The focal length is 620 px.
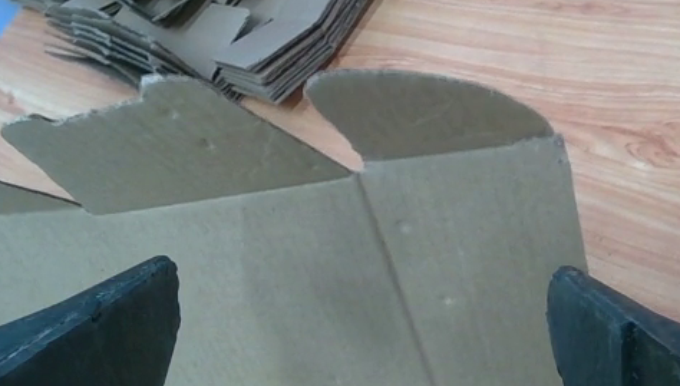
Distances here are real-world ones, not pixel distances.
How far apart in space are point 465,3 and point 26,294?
12.02 inches

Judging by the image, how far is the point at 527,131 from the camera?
0.130m

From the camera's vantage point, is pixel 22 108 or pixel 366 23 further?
pixel 22 108

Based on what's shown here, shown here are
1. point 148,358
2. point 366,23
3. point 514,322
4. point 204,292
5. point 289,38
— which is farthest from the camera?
point 366,23

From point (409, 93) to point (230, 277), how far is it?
8.5 centimetres

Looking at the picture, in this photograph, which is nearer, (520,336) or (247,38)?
(520,336)

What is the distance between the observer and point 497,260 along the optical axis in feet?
0.488

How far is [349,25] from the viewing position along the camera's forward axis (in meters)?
0.428

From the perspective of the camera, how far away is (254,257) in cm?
17.5

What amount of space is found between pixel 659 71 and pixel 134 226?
269 millimetres

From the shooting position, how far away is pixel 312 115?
414 mm

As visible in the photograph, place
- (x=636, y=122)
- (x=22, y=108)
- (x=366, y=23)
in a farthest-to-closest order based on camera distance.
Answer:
(x=22, y=108) → (x=366, y=23) → (x=636, y=122)

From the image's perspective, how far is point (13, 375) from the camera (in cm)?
8.6

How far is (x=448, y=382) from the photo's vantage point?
0.176 meters

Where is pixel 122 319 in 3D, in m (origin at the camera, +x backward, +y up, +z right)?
(-0.120, -0.024, -0.041)

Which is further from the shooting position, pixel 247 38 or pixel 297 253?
pixel 247 38

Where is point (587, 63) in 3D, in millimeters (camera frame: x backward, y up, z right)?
(-333, 72, 138)

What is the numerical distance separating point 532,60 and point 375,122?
247 millimetres

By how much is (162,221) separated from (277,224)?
37 millimetres

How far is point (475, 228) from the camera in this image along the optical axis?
0.479 ft

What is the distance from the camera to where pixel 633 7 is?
0.335 meters

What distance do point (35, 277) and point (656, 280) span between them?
9.77 inches

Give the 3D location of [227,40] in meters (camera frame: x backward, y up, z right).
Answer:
(-0.443, 0.107, -0.078)
